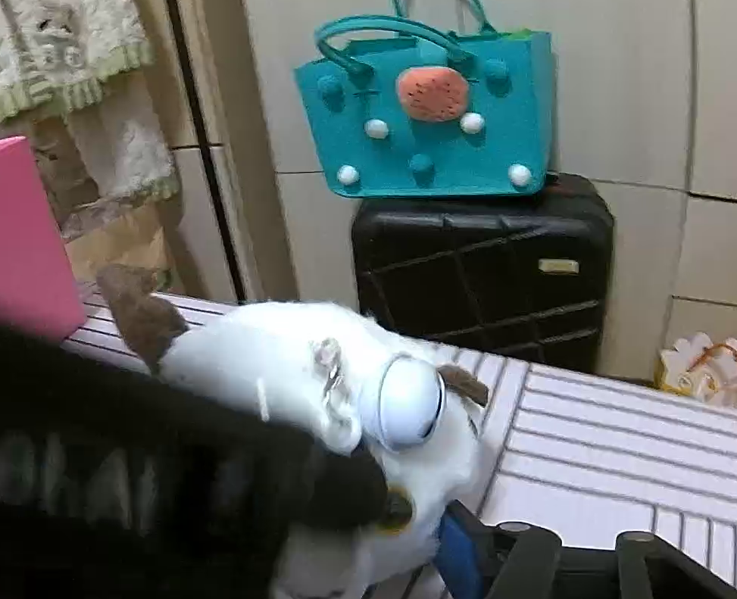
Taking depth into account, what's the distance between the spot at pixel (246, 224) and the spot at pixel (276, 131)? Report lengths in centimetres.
31.4
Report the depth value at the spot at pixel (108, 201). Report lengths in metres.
1.101
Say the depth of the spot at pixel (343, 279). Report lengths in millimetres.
1065
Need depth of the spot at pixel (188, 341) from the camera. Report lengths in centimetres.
14.8
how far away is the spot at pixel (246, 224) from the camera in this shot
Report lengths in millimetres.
1213
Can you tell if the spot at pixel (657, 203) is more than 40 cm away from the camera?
yep
